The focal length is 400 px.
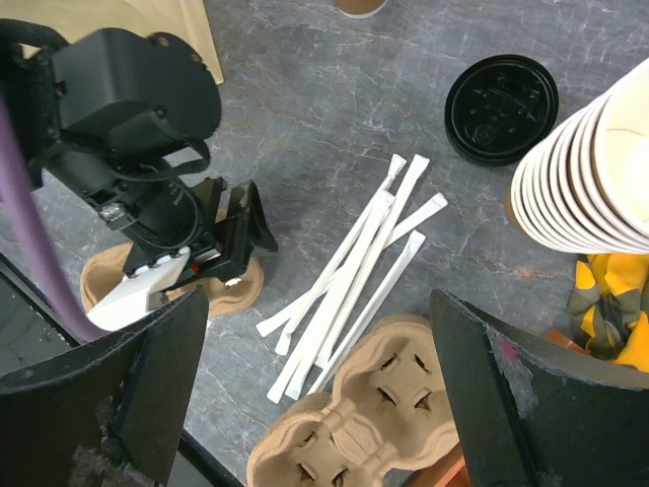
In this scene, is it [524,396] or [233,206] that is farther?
[233,206]

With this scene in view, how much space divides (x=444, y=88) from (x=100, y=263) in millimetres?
408

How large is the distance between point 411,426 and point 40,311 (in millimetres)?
472

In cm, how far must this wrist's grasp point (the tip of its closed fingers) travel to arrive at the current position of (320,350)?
28.3

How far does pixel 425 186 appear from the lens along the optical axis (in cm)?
39.8

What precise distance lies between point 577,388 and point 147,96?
193 mm

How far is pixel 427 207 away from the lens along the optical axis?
1.294 ft

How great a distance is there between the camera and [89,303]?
0.432 meters

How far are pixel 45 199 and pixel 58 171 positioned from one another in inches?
13.06

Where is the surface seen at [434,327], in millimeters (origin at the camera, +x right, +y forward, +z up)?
(41, 145, -30)

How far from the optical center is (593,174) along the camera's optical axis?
183mm

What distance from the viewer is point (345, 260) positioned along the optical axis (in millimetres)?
413

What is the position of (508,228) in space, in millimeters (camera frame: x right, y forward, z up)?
(180, 381, 15)

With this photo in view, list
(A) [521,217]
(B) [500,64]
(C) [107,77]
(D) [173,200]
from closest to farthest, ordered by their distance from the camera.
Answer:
1. (C) [107,77]
2. (D) [173,200]
3. (A) [521,217]
4. (B) [500,64]

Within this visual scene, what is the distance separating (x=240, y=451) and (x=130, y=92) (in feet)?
1.316

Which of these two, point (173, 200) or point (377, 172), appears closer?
point (173, 200)

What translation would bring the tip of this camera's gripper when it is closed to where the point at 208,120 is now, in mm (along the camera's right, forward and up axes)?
(-61, 67, 89)

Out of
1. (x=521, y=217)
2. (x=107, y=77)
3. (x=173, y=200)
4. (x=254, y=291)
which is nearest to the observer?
(x=107, y=77)

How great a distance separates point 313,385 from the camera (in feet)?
1.376

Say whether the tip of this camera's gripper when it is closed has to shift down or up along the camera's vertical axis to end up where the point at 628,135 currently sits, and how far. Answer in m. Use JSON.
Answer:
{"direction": "up", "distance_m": 0.067}

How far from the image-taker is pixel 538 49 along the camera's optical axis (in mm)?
375

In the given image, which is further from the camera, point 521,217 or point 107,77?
point 521,217

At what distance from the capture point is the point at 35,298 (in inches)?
19.90

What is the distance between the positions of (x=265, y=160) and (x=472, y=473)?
1.231ft

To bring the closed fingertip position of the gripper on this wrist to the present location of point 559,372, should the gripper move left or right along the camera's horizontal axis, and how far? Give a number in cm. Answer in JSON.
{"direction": "right", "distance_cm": 4.6}

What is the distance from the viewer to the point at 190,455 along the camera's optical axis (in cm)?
45.8

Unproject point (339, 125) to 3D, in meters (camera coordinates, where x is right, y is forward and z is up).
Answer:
(0.017, 0.417, 0.125)
